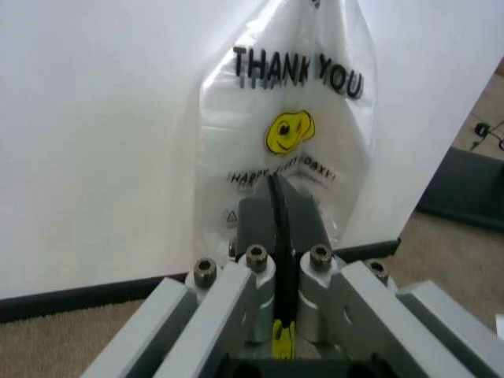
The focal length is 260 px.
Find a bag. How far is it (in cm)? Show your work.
Pixel: (287, 98)
Edges: (201, 128), (373, 135)
Span in the image = √((373 − 201)² + (135 − 128)²) = 172 px
Physical span ≈ 28.7 cm
Distance from the camera = focal length × physical span ÷ span in the image = 260 × 28.7 ÷ 172 = 43.4 cm
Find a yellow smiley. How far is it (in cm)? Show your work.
Pixel: (291, 129)
Edges: (267, 146), (310, 115)
Span in the image = √((310 − 267)² + (146 − 115)²) = 53 px
Physical span ≈ 9.7 cm
Distance from the camera = focal length × physical span ÷ span in the image = 260 × 9.7 ÷ 53 = 47.6 cm
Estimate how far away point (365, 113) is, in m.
0.421
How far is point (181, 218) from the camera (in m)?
0.510
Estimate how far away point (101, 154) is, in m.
0.401
